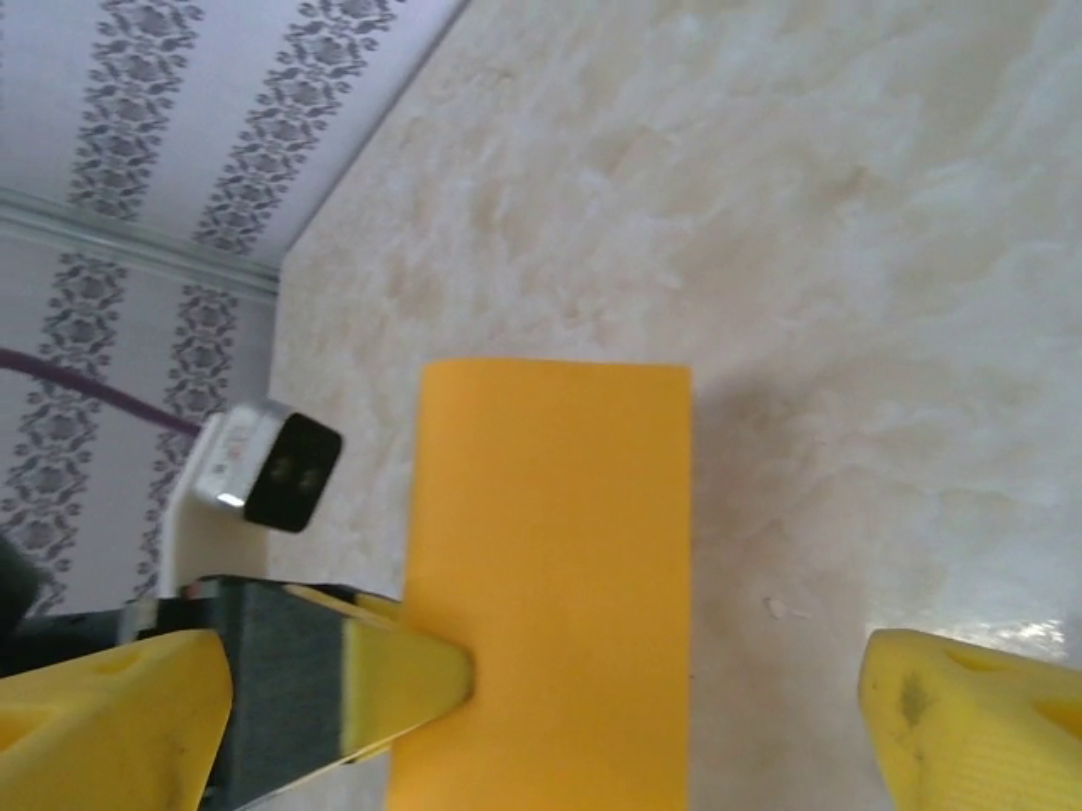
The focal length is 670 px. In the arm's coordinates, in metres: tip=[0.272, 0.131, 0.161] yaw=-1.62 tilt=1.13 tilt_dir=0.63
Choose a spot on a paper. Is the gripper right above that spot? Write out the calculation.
Paper: at (550, 558)
Spot straight below the gripper: (985, 647)
Error right in the image ~ -0.082 m
Error up in the image ~ 0.027 m
Image right, in the arm's axes = (cos(yaw), sin(yaw)) = (cos(-1.62), sin(-1.62)) = (-0.049, -0.999)
Image up, in the arm's axes = (-sin(yaw), cos(yaw)) = (0.999, -0.049)
Move = error right * image right + error up * image up = -0.082 * (-0.049, -0.999) + 0.027 * (0.999, -0.049) = (0.031, 0.081) m
Target = tip + move = (0.272, 0.131) + (0.031, 0.081) = (0.303, 0.212) m
Length of the move = sqrt(0.031**2 + 0.081**2) = 0.087 m
Lined up (within 0.02 m)? 0.087 >= 0.02, so no
